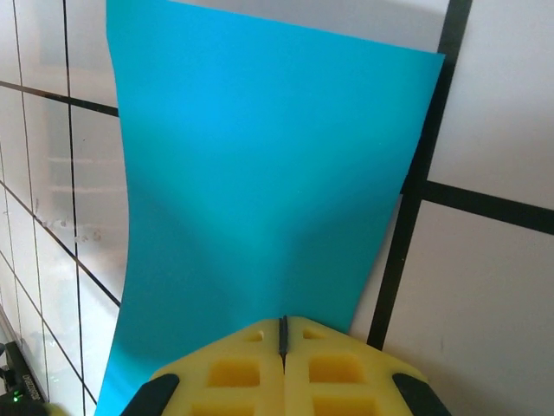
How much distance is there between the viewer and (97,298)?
0.674 ft

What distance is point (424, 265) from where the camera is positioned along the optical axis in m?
0.070

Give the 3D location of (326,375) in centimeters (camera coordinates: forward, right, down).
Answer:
(7.2, 1.1, 3.5)

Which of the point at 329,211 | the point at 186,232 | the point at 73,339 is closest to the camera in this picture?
the point at 329,211

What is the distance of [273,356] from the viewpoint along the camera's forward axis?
0.070 m

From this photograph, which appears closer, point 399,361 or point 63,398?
point 399,361

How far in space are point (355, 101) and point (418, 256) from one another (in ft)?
0.115

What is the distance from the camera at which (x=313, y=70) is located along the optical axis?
0.252 feet

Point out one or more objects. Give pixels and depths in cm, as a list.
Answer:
- paper (260, 191): 9.3 cm

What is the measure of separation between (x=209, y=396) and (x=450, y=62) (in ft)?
0.240

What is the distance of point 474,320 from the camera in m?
0.065

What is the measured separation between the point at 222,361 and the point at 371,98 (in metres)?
0.062

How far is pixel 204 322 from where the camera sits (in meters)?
0.123

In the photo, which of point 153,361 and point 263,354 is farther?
point 153,361

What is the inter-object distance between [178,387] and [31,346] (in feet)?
1.352

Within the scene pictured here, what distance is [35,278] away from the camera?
0.310 m

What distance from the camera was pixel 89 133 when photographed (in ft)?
0.587

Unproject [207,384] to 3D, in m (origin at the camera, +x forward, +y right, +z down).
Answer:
(0.064, -0.013, 0.033)
